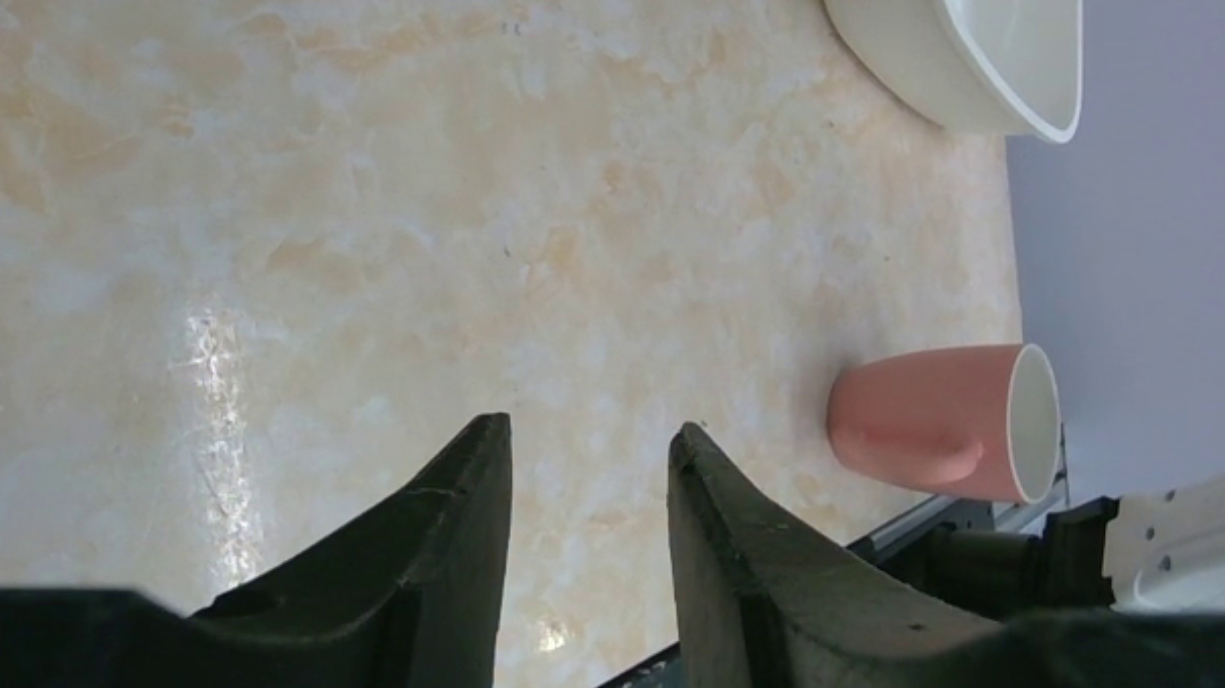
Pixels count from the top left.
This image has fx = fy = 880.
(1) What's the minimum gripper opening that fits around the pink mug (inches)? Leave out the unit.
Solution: 2.9
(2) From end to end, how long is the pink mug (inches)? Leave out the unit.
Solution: 4.9
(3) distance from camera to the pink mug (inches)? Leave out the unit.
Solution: 17.2
